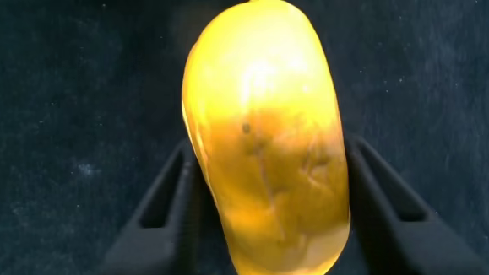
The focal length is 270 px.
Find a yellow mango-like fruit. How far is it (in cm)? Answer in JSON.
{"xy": [261, 109], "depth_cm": 7.3}
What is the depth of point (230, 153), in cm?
7.7
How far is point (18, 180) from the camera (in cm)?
9.6
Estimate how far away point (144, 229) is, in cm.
7.3
